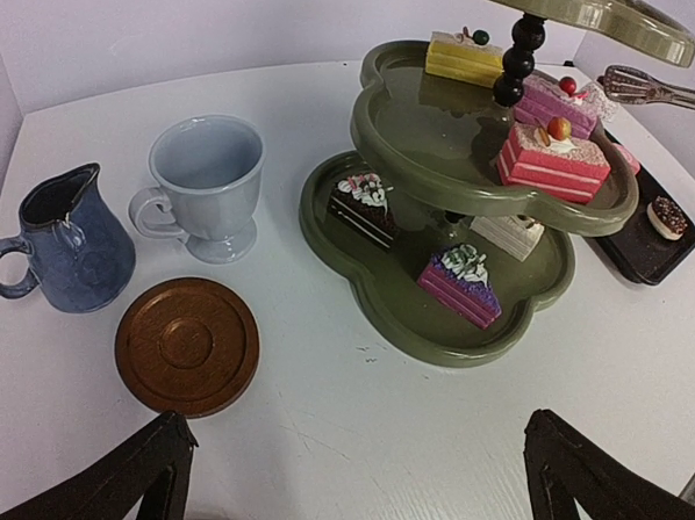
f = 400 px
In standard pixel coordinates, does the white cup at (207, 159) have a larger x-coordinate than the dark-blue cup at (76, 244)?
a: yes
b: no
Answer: a
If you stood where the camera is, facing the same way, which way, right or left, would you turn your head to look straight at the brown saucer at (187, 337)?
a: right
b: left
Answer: b
